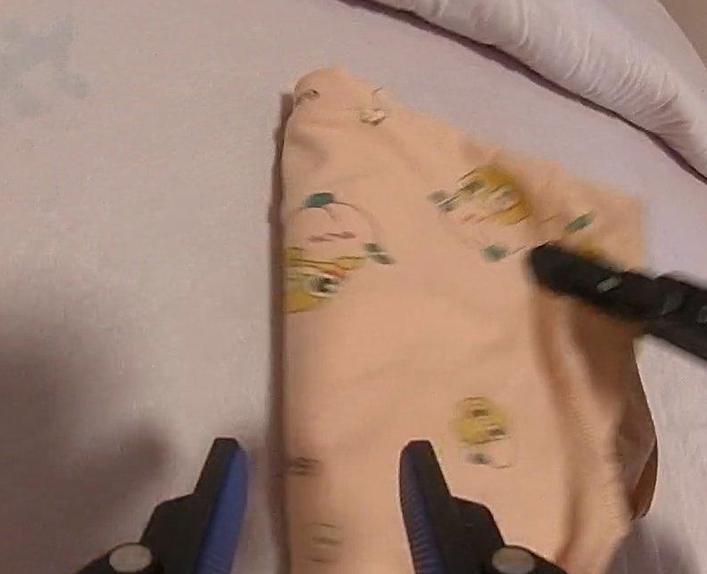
Can you see a peach garment?
Yes.
need distance the spot at <238, 90> to the spot at <180, 134>
Report lengths in cm.
4.5 centimeters.
Which object, the spot at <420, 24> or the spot at <75, 483>, has more distance to the camera?
The spot at <420, 24>.
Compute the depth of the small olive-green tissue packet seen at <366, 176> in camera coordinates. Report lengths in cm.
Small olive-green tissue packet not found.
